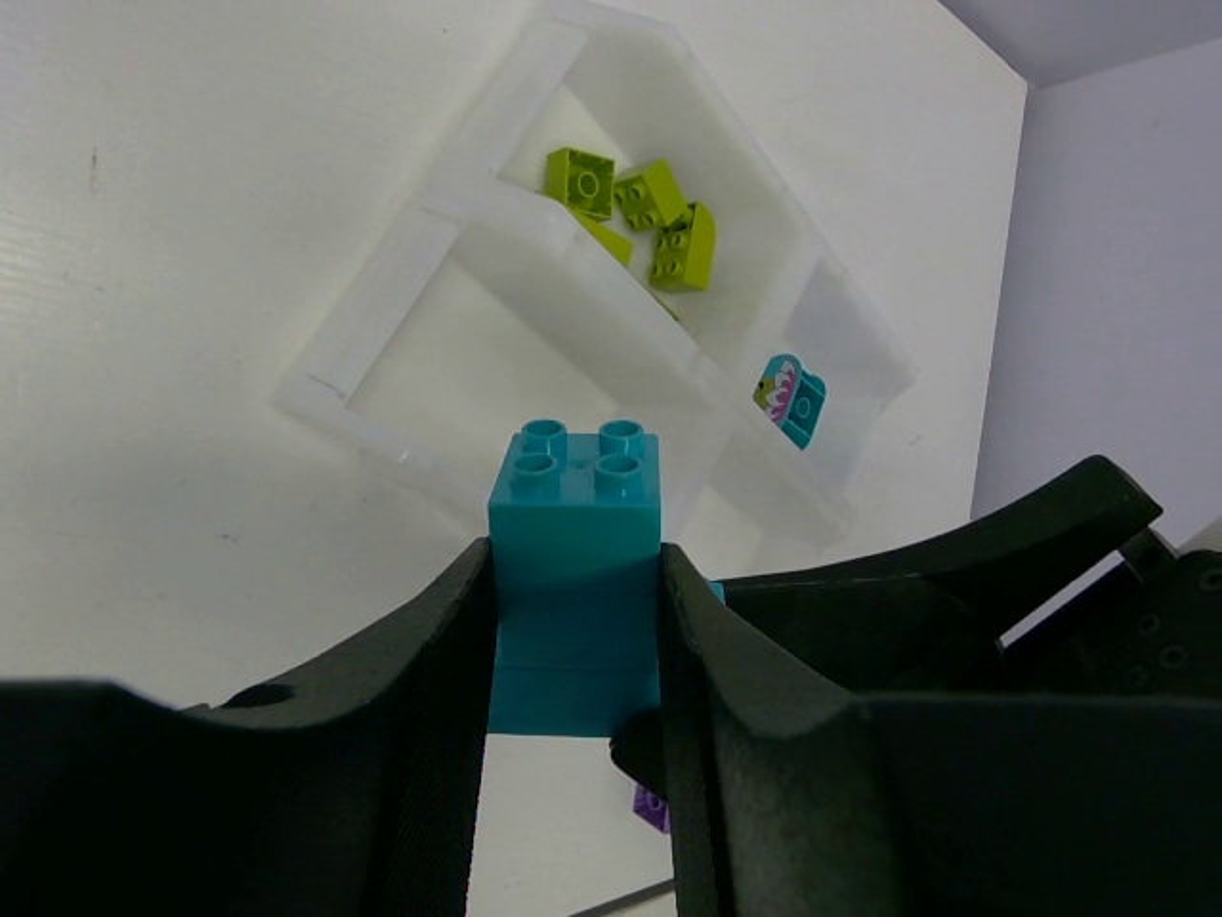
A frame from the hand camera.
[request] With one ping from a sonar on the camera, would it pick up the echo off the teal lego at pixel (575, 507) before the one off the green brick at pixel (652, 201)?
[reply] Yes.
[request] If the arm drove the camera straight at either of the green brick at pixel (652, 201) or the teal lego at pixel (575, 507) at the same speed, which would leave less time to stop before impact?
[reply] The teal lego.
